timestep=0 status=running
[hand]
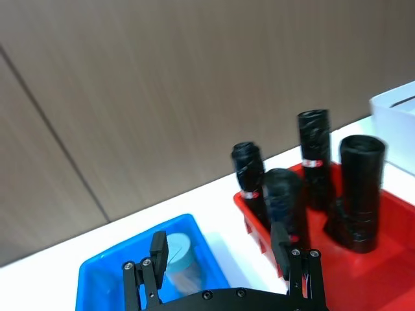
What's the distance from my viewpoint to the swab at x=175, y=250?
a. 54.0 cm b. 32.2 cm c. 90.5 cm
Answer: b. 32.2 cm
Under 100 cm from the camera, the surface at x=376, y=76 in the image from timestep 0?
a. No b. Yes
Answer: b. Yes
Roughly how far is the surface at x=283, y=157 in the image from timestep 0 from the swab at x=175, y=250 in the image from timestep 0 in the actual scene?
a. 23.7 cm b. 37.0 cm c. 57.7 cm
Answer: b. 37.0 cm
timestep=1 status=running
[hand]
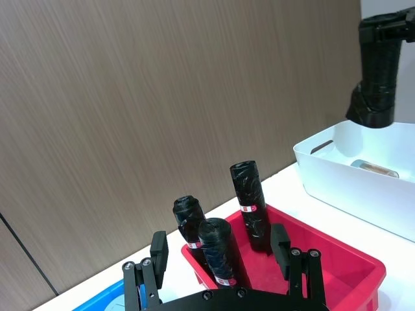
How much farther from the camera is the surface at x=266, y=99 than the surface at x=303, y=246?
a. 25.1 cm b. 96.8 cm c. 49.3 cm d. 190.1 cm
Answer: a. 25.1 cm
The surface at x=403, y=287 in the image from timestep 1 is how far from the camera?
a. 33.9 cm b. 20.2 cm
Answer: a. 33.9 cm
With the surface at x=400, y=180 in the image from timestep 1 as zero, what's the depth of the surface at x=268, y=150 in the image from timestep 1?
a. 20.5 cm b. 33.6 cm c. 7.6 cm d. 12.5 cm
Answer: b. 33.6 cm
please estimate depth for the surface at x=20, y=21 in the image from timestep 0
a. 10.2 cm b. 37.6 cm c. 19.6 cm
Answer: b. 37.6 cm
